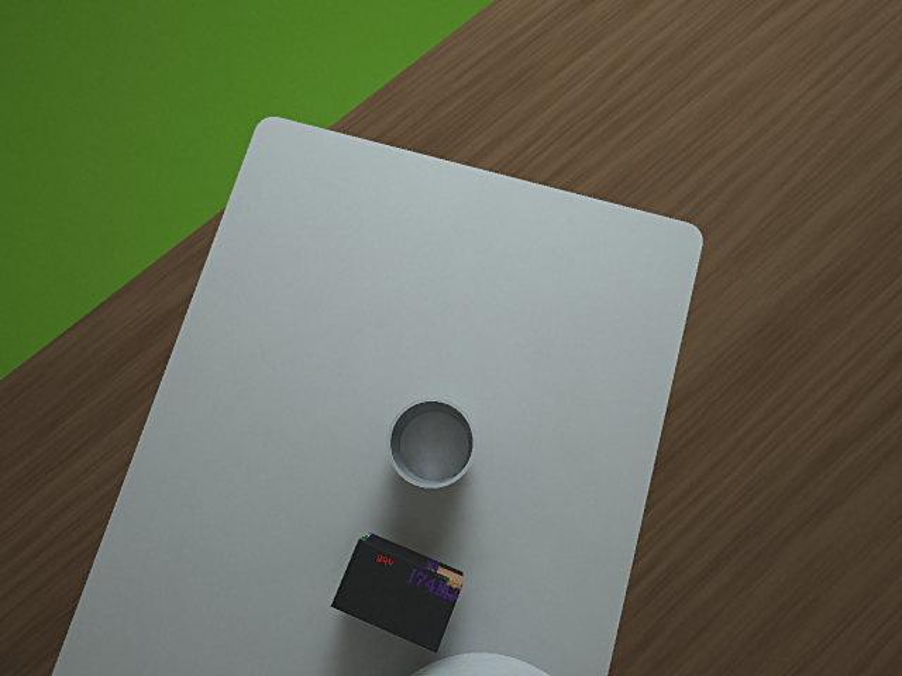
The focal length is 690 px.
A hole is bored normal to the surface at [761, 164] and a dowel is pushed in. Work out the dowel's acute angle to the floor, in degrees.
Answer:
90°
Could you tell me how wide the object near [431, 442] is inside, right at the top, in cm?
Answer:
5.3 cm
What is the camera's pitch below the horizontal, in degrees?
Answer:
78°
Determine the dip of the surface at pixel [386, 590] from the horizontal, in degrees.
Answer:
0°
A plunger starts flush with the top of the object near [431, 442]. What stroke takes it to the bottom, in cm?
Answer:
4.6 cm
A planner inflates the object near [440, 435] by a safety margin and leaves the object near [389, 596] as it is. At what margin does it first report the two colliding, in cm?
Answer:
4.3 cm
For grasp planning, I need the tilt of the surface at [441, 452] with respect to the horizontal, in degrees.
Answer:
0°
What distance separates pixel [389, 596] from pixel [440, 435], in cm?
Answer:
11.6 cm
